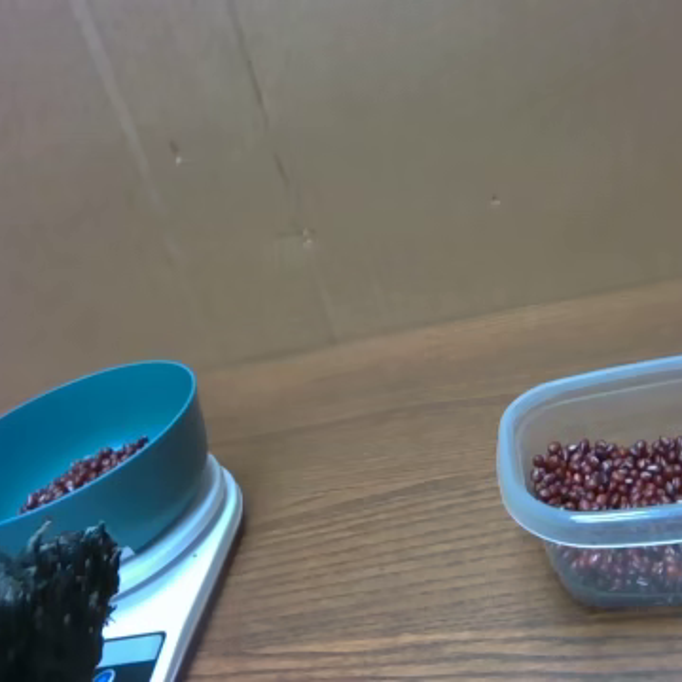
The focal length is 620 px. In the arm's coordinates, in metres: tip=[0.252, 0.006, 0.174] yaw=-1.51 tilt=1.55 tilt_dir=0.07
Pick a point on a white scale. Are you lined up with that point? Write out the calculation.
White scale: at (173, 571)
Where the gripper would land, going straight down: below the picture
Gap right in the picture ~ -0.188 m
Gap up in the picture ~ 0.188 m
Picture right, in the arm's axes = (cos(yaw), sin(yaw)) = (cos(-1.51), sin(-1.51)) = (0.061, -0.998)
Picture up, in the arm's axes = (-sin(yaw), cos(yaw)) = (0.998, 0.061)
Move = gap right * picture right + gap up * picture up = -0.188 * (0.061, -0.998) + 0.188 * (0.998, 0.061) = (0.176, 0.199) m
New position = tip + move = (0.252, 0.006) + (0.176, 0.199) = (0.428, 0.205) m
Length of the move = sqrt(0.176**2 + 0.199**2) = 0.266 m
Lined up (within 0.02 m)? 0.266 >= 0.02, so no
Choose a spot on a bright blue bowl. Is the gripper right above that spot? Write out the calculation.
Bright blue bowl: at (131, 400)
Where the gripper would land, going straight down: below the picture
Gap right in the picture ~ -0.245 m
Gap up in the picture ~ 0.308 m
Picture right, in the arm's axes = (cos(yaw), sin(yaw)) = (cos(-1.51), sin(-1.51)) = (0.061, -0.998)
Picture up, in the arm's axes = (-sin(yaw), cos(yaw)) = (0.998, 0.061)
Move = gap right * picture right + gap up * picture up = -0.245 * (0.061, -0.998) + 0.308 * (0.998, 0.061) = (0.292, 0.263) m
New position = tip + move = (0.252, 0.006) + (0.292, 0.263) = (0.544, 0.269) m
Length of the move = sqrt(0.292**2 + 0.263**2) = 0.393 m
Lined up (within 0.02 m)? 0.393 >= 0.02, so no
